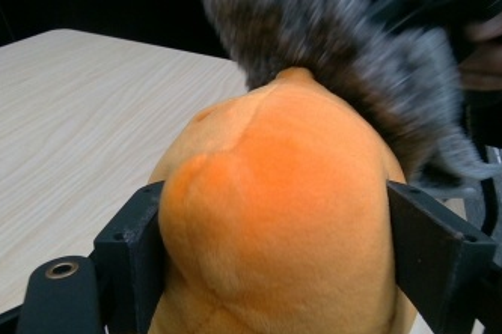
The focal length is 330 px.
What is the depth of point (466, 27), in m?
0.15
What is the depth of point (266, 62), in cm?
13.6
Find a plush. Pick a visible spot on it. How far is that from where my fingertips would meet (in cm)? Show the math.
Where the fingertips would meet: at (275, 202), depth ≈ 11.4 cm
Plush: at (276, 166), depth ≈ 6.9 cm
Ahead = object depth - fingertip depth = 6.9 - 11.4 = -4.5 cm
Right of the fingertips ≈ -0.3 cm
Down from the fingertips ≈ -1.1 cm
Distance = √(ahead² + right² + down²) = √((-4.5)² + (-0.3)² + (-1.1)²) = 4.6 cm
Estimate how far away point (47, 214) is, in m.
0.23
